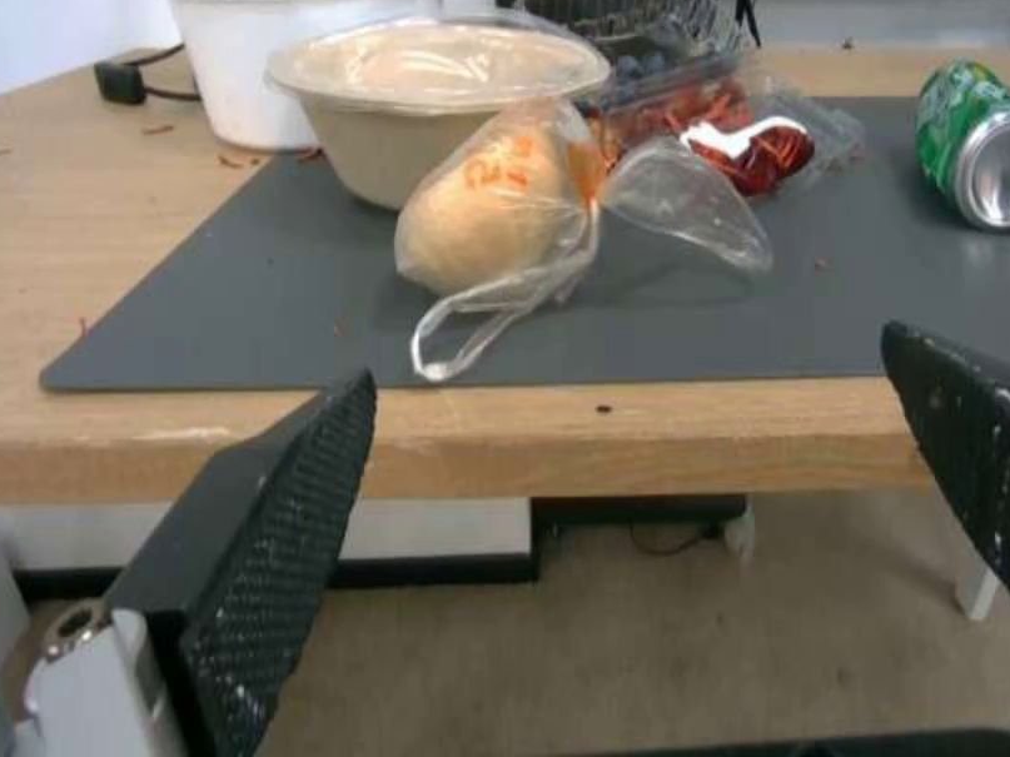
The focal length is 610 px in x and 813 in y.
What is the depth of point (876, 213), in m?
0.381
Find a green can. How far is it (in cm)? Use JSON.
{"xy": [994, 152], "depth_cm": 34.6}
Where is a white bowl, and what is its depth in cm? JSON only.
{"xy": [234, 14], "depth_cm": 42.0}
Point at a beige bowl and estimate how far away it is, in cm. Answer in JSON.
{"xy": [388, 129], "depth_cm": 32.9}
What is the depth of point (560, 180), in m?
0.269
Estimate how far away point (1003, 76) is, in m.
0.680
